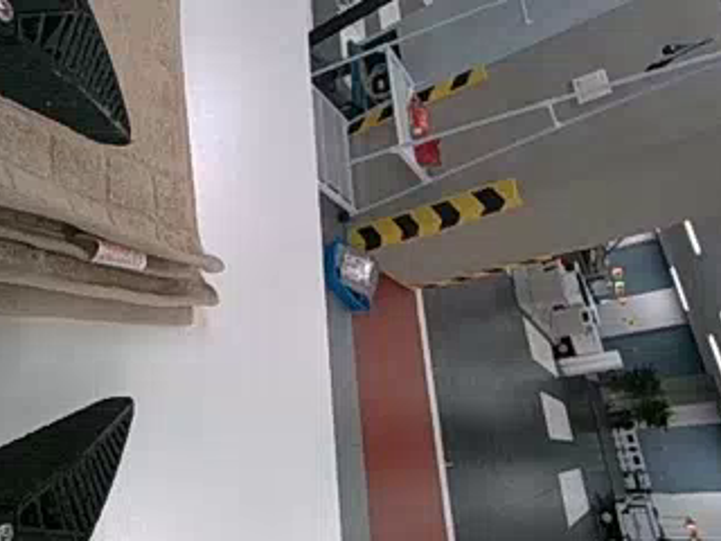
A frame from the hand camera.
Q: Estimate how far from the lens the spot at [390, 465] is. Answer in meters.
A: 2.289 meters
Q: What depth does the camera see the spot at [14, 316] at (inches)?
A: 7.5 inches
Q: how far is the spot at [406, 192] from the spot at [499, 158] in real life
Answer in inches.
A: 16.1 inches
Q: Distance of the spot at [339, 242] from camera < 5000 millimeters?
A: yes
